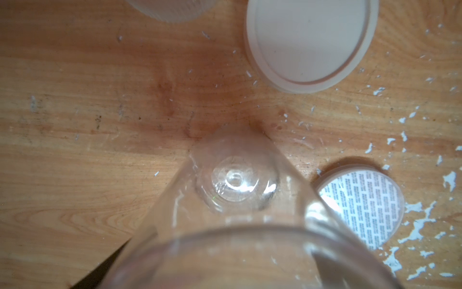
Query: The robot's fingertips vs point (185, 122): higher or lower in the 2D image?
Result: lower
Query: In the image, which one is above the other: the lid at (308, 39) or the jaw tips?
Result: the lid at (308, 39)
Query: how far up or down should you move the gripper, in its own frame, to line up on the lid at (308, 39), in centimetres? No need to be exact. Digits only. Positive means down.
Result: -9
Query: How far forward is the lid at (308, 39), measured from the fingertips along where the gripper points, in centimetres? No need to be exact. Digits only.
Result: 6
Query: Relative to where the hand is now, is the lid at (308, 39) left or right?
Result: right
